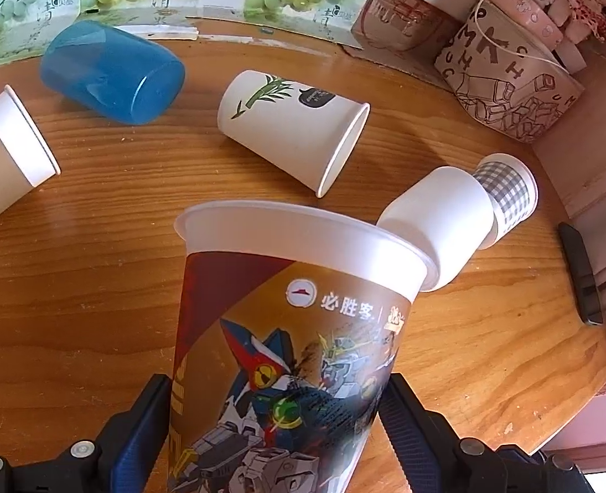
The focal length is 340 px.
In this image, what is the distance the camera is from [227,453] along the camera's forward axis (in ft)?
0.235

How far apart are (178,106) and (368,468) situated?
0.939 feet

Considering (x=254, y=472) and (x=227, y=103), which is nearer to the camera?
(x=254, y=472)

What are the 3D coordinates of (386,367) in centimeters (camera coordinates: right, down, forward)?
(2.4, 3.3, 9.0)

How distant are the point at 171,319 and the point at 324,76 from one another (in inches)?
11.50

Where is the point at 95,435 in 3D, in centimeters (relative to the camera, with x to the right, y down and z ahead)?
(-10.1, 9.0, 12.4)

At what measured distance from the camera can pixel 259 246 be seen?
0.080 m

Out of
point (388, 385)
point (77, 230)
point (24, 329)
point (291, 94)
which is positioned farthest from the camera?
point (291, 94)

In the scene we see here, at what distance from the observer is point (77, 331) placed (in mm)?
144

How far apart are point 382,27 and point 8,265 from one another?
0.525 m

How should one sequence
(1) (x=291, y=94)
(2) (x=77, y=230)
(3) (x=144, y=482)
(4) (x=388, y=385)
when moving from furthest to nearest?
1. (1) (x=291, y=94)
2. (2) (x=77, y=230)
3. (4) (x=388, y=385)
4. (3) (x=144, y=482)

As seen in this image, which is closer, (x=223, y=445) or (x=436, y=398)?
(x=223, y=445)

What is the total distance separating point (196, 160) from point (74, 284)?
0.115 meters

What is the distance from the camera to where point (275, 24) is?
0.367 metres

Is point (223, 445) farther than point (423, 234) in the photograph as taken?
No

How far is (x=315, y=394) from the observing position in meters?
0.075

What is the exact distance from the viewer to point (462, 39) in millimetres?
406

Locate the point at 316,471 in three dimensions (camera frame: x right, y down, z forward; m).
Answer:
(0.005, 0.057, 0.074)

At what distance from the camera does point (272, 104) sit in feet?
0.639

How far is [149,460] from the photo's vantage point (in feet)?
0.248

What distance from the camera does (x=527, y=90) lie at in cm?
37.5

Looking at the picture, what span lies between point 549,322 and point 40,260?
445 mm
